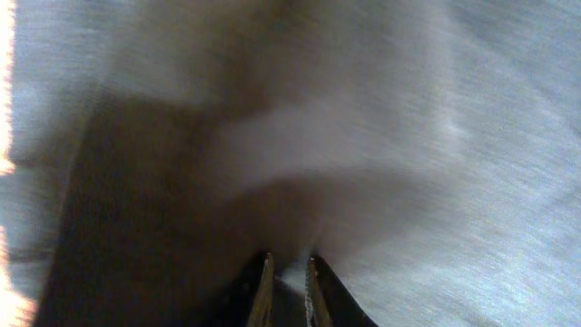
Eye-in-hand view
Q: Distance from the jaw tips to the fabric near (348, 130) along the approach axis?
A: ~1.5 centimeters
Q: what's the side-to-side gap from the fingers to the fabric
A: 1.8 centimeters right
Q: Report the fabric's offset above or below the gripper's aim line in the gripper frame.
A: 4.2 centimeters up
